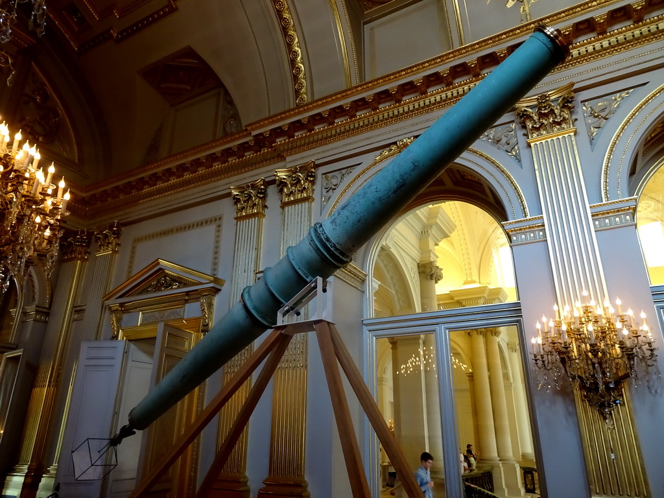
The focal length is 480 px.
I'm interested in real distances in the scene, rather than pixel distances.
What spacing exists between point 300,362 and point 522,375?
2.34m

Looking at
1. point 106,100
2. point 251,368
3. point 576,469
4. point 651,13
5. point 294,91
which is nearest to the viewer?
point 251,368

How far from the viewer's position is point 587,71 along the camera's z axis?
5.03m

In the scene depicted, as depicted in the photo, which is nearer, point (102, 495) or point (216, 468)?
point (216, 468)

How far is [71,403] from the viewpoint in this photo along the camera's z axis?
20.1 feet

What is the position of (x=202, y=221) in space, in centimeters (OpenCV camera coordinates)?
(-195, -41, 721)

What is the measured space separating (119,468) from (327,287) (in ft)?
18.3

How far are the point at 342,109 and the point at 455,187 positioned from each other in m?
1.90

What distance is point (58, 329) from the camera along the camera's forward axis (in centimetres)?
781

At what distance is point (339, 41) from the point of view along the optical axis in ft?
21.5

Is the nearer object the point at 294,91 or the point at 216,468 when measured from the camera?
the point at 216,468

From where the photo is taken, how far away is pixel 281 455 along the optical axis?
5113mm

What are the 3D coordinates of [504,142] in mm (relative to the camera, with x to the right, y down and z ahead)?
(1888, -1170, 5258)

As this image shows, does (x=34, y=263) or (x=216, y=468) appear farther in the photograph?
(x=34, y=263)

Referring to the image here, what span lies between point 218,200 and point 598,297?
5180mm

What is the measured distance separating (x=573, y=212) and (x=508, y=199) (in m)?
0.66

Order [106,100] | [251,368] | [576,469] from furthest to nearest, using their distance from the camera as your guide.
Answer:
[106,100] → [576,469] → [251,368]

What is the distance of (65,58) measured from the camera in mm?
8547

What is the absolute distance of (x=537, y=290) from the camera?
4488 mm

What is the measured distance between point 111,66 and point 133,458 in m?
6.41

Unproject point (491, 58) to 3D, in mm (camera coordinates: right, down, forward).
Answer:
(1798, -2141, 5395)

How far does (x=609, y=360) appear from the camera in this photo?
150 inches

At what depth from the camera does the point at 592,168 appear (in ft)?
15.2
